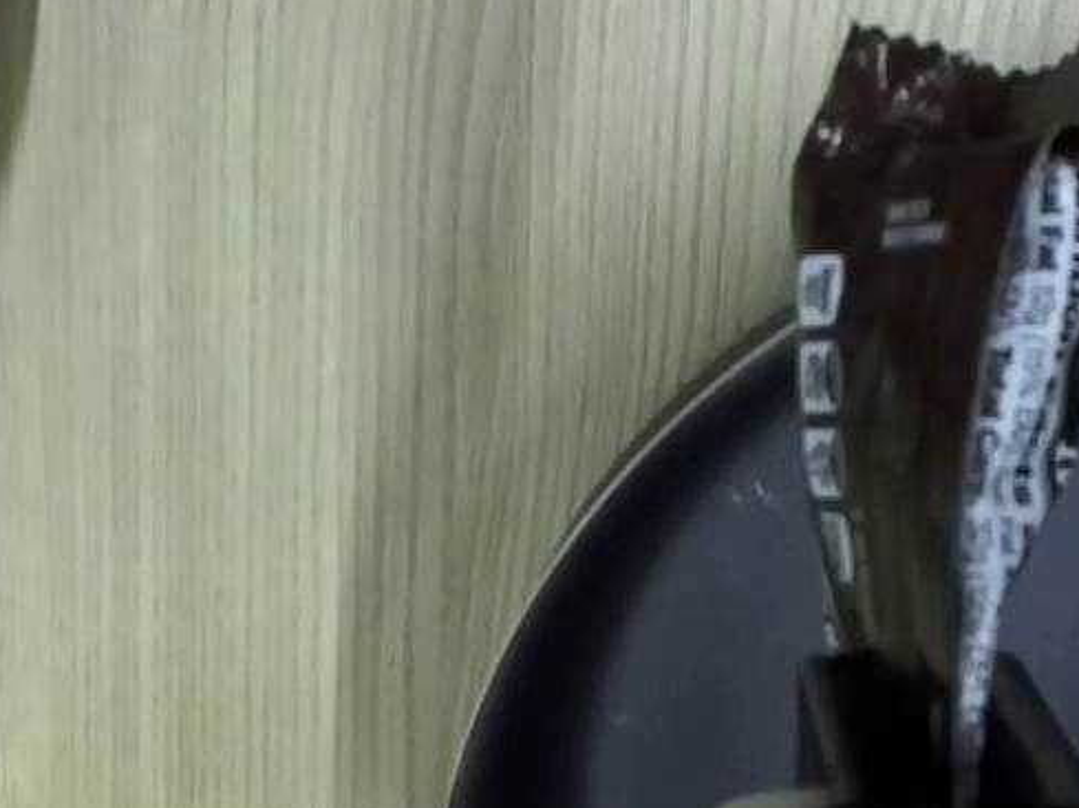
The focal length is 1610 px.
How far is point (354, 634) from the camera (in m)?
0.324
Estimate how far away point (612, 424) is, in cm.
31.1
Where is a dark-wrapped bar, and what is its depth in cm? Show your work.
Location: (914, 367)
Edges: (942, 752), (968, 57)
Size in the image = sqrt((968 - 942)^2 + (752 - 57)^2) = 695 px
Real size ≈ 6.4 cm
Distance from the camera = focal length * real size / size in the image = 1610 * 6.4 / 695 = 14.8 cm
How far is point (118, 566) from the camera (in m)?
0.315
